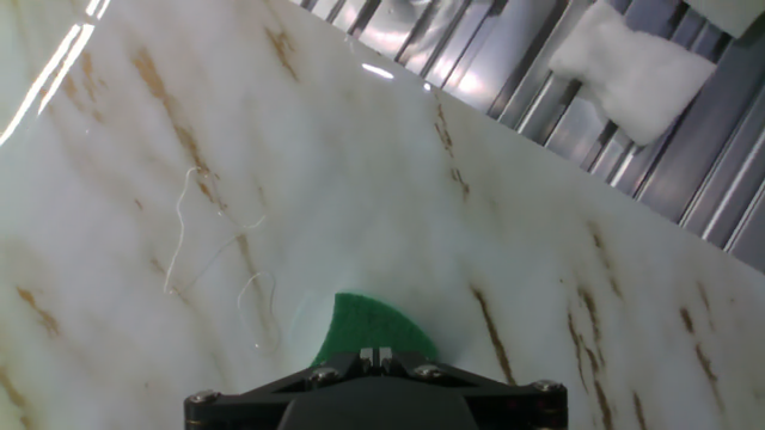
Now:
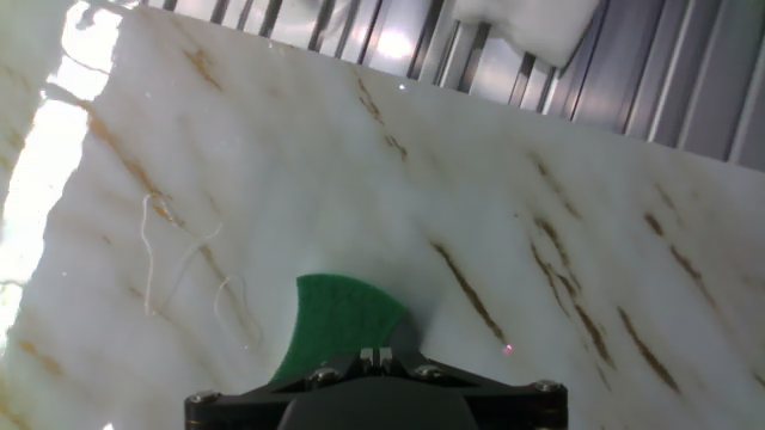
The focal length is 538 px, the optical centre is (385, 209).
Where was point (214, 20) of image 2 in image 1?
[304, 5]
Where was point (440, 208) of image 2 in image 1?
[489, 255]
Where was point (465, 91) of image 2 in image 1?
[542, 144]
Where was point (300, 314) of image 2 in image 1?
[331, 333]
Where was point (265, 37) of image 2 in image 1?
[353, 37]
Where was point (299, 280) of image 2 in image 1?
[337, 296]
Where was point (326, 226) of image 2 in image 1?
[371, 245]
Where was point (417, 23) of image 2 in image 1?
[509, 62]
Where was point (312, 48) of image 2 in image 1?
[398, 61]
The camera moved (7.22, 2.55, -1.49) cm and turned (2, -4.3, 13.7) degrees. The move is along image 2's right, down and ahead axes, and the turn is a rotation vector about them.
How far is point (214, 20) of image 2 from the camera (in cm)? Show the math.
In image 1: (304, 5)
Lens distortion: small
Corrected for the turn = (304, 5) rotated by (-2, 4.3, -13.7) degrees = (303, 48)
Shift in x = 303 - 214 = 89 px
Pixels from centre = 303 - 385 = -82 px
Depth = (focal length * move right - pixels from centre * move ahead) / shift = (538 * 7.22 - (-82) * (-1.49)) / 89 = (3884.36 - 122.18) / 89 = 3762.18 / 89 = 42.3 cm
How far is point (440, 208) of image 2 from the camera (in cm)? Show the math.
In image 1: (489, 255)
Lens distortion: small
Corrected for the turn = (489, 255) rotated by (-2, 4.3, -13.7) degrees = (542, 243)
Shift in x = 542 - 440 = 102 px
Pixels from centre = 542 - 385 = 157 px
Depth = (focal length * move right - pixels from centre * move ahead) / shift = (538 * 7.22 - 157 * (-1.49)) / 102 = (3884.36 - (-233.93)) / 102 = 4118.29 / 102 = 40.4 cm
